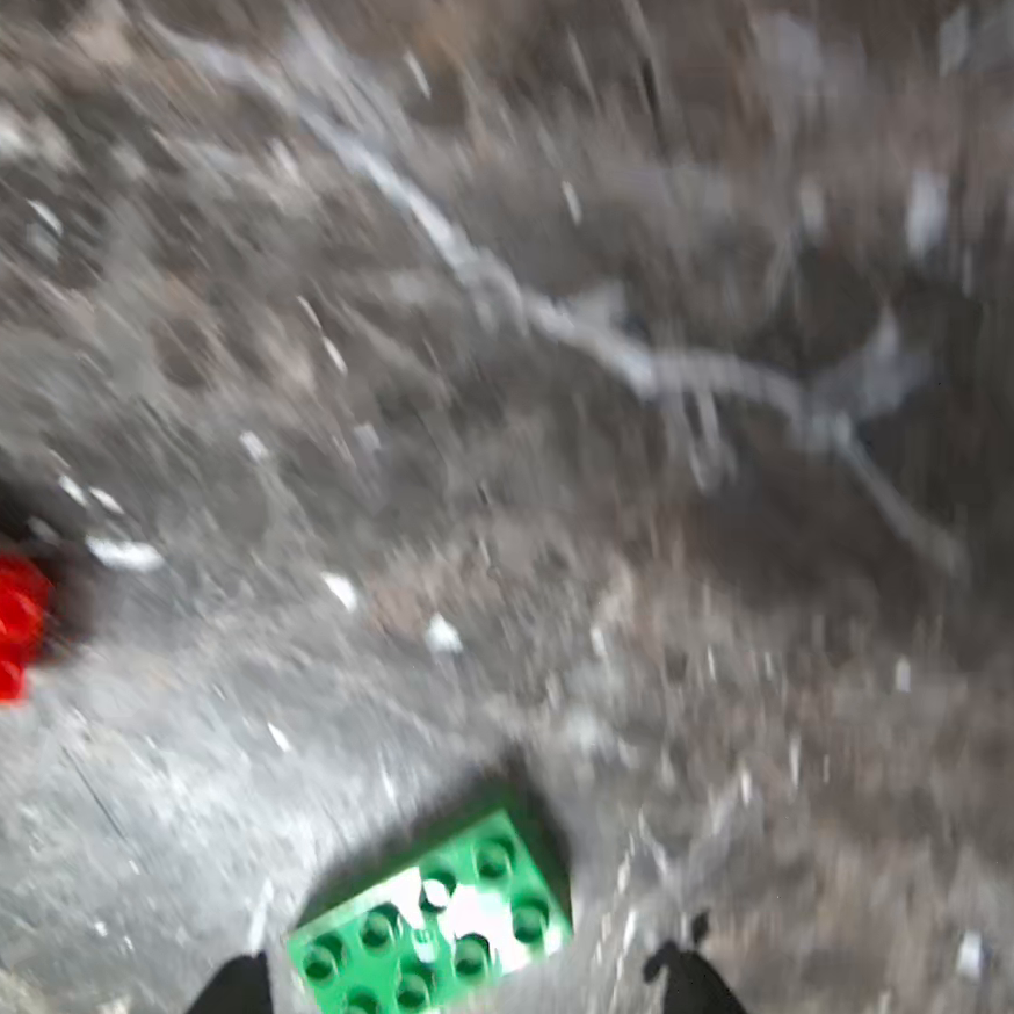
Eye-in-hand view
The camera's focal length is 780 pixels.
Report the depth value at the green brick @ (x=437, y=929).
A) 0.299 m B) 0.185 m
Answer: B
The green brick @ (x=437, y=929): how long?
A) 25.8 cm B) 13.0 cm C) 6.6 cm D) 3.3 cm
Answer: C
